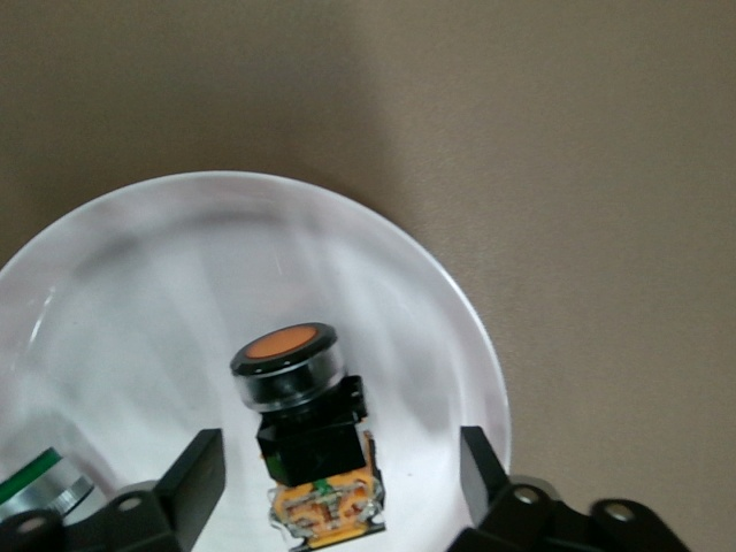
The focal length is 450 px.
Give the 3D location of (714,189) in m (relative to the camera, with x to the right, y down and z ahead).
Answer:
(0.126, -0.032, 0.161)

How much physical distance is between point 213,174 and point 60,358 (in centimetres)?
8.7

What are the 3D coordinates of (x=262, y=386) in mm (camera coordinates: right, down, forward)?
(-32, 32, 131)

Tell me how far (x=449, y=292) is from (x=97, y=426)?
13.5 cm

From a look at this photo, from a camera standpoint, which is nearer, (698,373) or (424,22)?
(424,22)

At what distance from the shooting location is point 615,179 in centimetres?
15.9

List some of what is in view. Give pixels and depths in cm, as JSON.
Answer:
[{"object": "pale pink plate", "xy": [380, 289], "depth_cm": 15.5}]

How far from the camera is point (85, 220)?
139 millimetres

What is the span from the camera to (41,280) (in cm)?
14.4

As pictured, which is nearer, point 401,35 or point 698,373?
point 401,35

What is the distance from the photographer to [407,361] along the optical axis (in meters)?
0.159

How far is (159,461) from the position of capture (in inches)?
6.42

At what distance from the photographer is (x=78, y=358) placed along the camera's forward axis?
0.156m

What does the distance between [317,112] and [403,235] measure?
0.052 m

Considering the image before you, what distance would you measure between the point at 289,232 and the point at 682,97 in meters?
0.147

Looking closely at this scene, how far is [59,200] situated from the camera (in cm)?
15.1

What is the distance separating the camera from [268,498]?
0.545 feet
